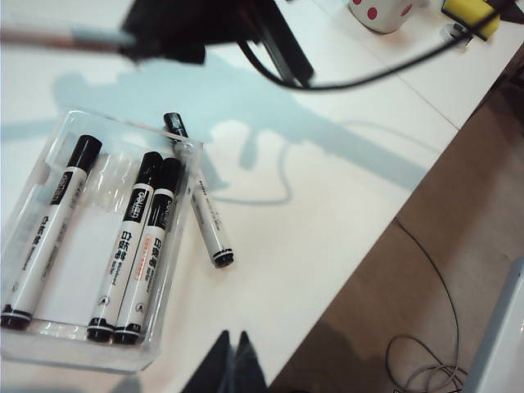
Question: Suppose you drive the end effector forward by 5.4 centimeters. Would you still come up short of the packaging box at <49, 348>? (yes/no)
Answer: Yes

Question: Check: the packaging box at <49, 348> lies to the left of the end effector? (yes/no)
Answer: Yes

